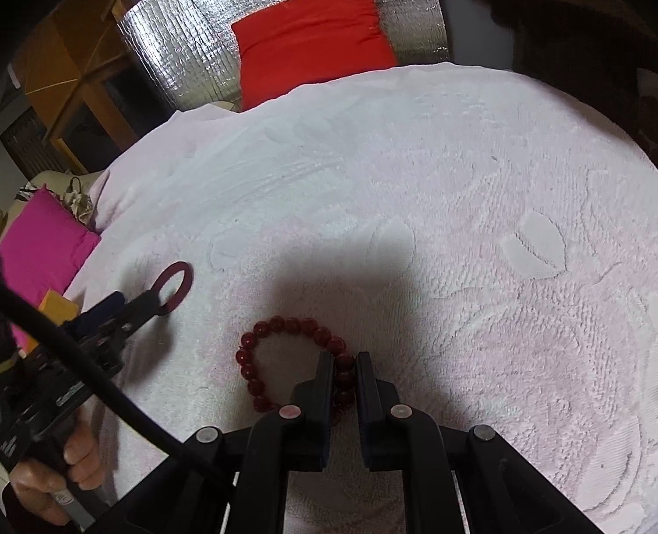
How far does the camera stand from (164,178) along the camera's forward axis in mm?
435

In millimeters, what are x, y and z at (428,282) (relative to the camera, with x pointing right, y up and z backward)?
(52, -8, -135)

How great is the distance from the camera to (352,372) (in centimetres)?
11.9

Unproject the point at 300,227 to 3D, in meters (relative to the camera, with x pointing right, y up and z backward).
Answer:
(-0.020, 0.027, -0.186)

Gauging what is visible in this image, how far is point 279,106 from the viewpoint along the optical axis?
400 mm

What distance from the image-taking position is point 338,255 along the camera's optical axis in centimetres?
16.2

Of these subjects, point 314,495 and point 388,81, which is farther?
point 388,81

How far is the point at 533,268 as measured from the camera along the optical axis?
0.386 feet

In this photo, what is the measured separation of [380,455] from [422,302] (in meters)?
0.083

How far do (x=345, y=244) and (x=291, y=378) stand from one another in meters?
0.085

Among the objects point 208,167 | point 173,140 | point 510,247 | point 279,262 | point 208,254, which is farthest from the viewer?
point 173,140

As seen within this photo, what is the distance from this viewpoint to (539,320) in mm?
102

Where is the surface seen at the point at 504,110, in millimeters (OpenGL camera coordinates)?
(188, 178, -213)

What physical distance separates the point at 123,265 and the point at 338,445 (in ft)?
1.119

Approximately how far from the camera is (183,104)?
0.780 metres

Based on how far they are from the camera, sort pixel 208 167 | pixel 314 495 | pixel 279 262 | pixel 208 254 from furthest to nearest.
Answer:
pixel 208 167
pixel 208 254
pixel 279 262
pixel 314 495

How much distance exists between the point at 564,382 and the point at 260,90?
741 mm

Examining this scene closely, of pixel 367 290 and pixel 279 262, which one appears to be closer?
pixel 367 290

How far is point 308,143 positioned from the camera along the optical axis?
26.4 cm

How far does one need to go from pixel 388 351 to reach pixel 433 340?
0.073 feet

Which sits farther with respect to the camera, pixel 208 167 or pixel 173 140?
pixel 173 140

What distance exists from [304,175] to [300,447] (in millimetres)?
208

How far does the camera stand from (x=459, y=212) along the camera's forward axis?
0.506ft
